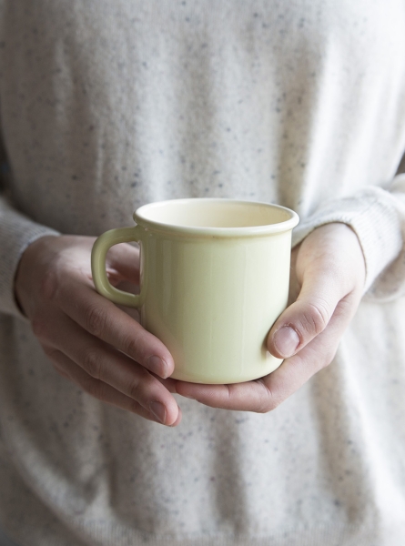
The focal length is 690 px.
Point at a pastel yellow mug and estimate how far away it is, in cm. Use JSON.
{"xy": [208, 282], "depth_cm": 34.4}
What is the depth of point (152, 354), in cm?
35.4
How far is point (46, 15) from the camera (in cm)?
44.7
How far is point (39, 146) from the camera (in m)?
0.483
